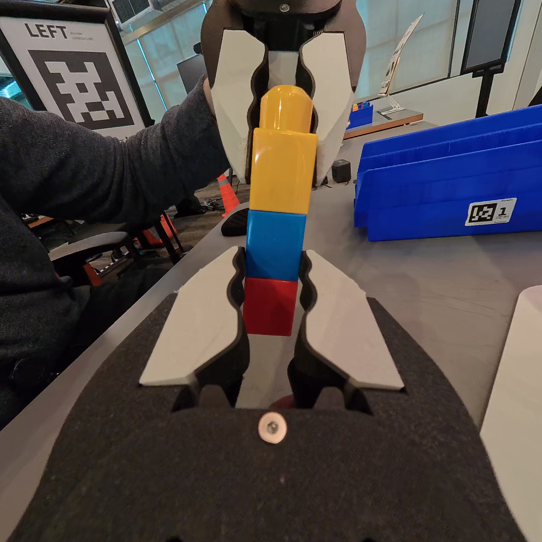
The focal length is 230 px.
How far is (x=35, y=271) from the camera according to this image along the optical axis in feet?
0.969

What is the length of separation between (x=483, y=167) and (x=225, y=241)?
39.6cm

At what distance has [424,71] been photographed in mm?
3682

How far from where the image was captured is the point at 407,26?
3.448 m

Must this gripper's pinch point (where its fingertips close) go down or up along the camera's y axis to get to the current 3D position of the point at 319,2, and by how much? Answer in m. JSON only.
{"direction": "up", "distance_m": 0.149}

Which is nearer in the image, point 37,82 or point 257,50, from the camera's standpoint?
point 257,50

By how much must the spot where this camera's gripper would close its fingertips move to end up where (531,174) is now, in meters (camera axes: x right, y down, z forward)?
(0.261, -0.086, 0.085)

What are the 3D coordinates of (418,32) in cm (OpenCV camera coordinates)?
(224.8, -363.8, 346.6)

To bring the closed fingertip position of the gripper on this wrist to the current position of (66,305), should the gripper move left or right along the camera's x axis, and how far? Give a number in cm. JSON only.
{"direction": "left", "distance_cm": 30.4}

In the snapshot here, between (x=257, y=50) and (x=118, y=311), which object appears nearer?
(x=257, y=50)

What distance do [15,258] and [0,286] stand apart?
1.56 inches

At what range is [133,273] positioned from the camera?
1.649 ft

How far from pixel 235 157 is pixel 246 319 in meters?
0.095

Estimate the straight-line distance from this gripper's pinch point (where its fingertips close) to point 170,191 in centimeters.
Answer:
28.3

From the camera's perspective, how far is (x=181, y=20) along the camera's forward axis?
12.902ft

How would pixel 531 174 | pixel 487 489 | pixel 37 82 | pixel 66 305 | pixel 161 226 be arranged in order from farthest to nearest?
pixel 161 226, pixel 37 82, pixel 66 305, pixel 531 174, pixel 487 489

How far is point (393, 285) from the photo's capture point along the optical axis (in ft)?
0.819

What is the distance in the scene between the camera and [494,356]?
16.5cm

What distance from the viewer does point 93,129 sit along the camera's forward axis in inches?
23.00

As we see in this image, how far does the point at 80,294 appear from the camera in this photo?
0.435m

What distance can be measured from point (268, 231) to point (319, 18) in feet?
0.446

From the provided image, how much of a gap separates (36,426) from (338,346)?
0.300m

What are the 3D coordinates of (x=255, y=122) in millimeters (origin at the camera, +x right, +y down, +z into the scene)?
(-9, -90, 137)

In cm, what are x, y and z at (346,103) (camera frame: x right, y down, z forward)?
(4.2, -9.4, 12.7)

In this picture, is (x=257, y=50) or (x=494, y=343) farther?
(x=494, y=343)

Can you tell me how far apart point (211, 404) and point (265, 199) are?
9.4 cm

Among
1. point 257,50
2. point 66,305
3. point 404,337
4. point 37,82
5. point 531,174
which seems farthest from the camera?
point 37,82
